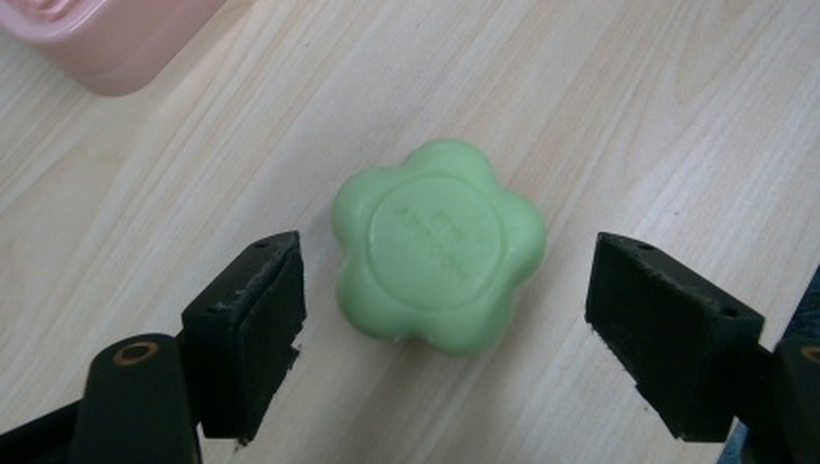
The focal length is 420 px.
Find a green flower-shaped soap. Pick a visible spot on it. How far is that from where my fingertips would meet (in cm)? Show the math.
Where the fingertips would meet: at (445, 260), depth ≈ 11.4 cm
Green flower-shaped soap: at (439, 244), depth ≈ 11.6 cm
Ahead = object depth - fingertip depth = 11.6 - 11.4 = 0.2 cm
Right of the fingertips ≈ -0.1 cm
Down from the fingertips ≈ -0.4 cm
Distance = √(ahead² + right² + down²) = √(0.2² + (-0.1)² + (-0.4)²) = 0.5 cm
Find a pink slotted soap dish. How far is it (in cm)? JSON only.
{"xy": [107, 37], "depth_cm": 14.5}
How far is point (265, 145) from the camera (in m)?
0.162
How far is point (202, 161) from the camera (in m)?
0.162
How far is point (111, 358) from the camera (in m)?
0.062
